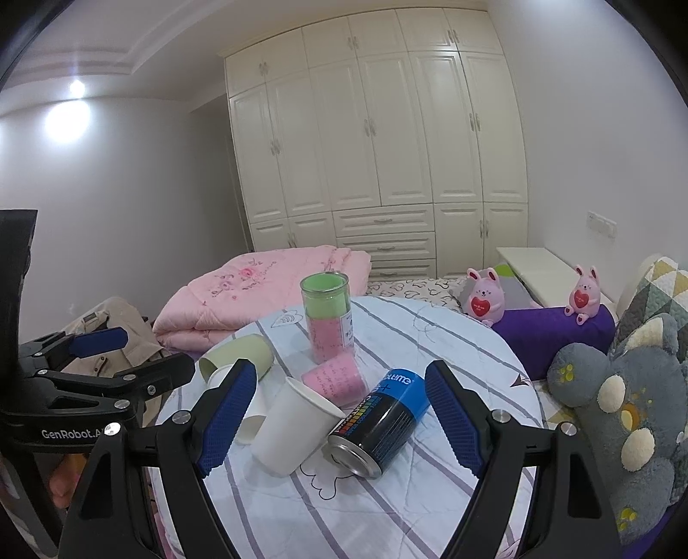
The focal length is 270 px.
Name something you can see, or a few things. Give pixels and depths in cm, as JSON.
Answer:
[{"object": "can", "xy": [381, 424], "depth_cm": 22.1}]

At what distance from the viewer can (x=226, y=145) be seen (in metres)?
3.279

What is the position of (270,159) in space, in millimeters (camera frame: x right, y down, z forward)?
(-590, -1159, 1998)

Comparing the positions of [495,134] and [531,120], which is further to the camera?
[495,134]

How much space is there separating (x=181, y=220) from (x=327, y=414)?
128.15 inches

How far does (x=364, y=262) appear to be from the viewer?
160.7cm

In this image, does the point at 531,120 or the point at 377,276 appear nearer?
the point at 531,120

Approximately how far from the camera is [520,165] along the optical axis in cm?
150.2

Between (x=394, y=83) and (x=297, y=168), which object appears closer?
(x=394, y=83)

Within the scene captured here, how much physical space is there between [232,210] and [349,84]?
8.692 ft

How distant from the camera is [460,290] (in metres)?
1.349

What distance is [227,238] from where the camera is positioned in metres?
3.490

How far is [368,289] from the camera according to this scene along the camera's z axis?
1.685m

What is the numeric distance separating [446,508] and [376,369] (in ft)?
0.753

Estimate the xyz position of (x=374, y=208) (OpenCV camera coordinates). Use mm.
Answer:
(270, -678, 1994)

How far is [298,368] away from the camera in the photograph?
0.407m

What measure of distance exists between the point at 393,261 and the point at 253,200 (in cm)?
136.0

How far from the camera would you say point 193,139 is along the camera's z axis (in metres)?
2.662
